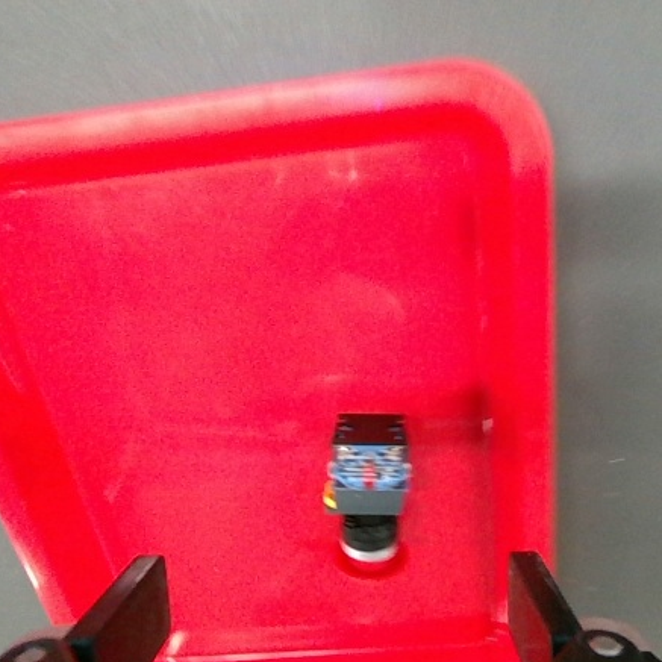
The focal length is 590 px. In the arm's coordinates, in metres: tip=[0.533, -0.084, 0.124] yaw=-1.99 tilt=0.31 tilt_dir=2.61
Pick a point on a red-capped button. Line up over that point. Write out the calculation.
Red-capped button: pixel (370, 482)
Going straight down, the gripper lands at: (364, 396)
Gap right in the image ≈ 0.003 m
Gap up in the image ≈ -0.029 m
Image right, in the arm's axes = (cos(yaw), sin(yaw)) = (cos(-1.99), sin(-1.99)) = (-0.407, -0.913)
Image up, in the arm's axes = (-sin(yaw), cos(yaw)) = (0.913, -0.407)
Move = gap right × image right + gap up × image up = 0.003 × (-0.407, -0.913) + (-0.029) × (0.913, -0.407) = (-0.028, 0.009) m
Target = tip + move = (0.533, -0.084) + (-0.028, 0.009) = (0.505, -0.075) m
Distance to move = √((-0.028)² + 0.009²) = 0.029 m
Lined up before the move (within 0.02 m)? 0.029 ≥ 0.02, so no
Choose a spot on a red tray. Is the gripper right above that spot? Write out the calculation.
Red tray: pixel (193, 273)
Going straight down, the gripper lands at: (364, 396)
Gap right in the image ≈ -0.075 m
Gap up in the image ≈ 0.062 m
Image right, in the arm's axes = (cos(yaw), sin(yaw)) = (cos(-1.99), sin(-1.99)) = (-0.407, -0.913)
Image up, in the arm's axes = (-sin(yaw), cos(yaw)) = (0.913, -0.407)
Move = gap right × image right + gap up × image up = -0.075 × (-0.407, -0.913) + 0.062 × (0.913, -0.407) = (0.087, 0.043) m
Target = tip + move = (0.533, -0.084) + (0.087, 0.043) = (0.620, -0.041) m
Distance to move = √(0.087² + 0.043²) = 0.097 m
Lined up (within 0.02 m)? 0.097 ≥ 0.02, so no
